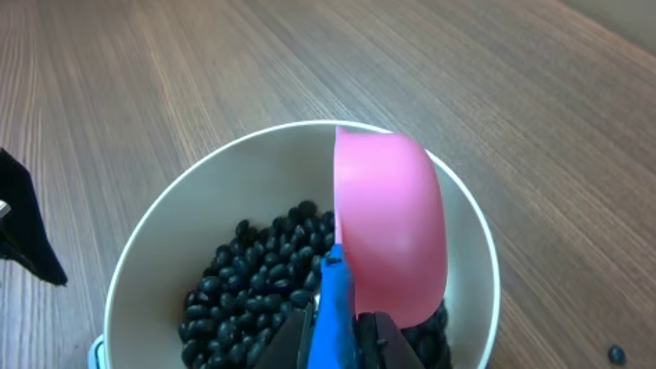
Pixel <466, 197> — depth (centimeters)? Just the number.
19.4
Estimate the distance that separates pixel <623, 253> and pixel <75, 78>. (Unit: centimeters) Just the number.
53.3
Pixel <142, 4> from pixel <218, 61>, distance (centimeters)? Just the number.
18.6
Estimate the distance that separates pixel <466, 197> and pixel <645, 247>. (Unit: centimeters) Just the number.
15.6
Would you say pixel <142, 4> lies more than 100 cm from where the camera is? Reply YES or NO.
NO
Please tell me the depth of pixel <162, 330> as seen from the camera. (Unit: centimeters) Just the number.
22.3
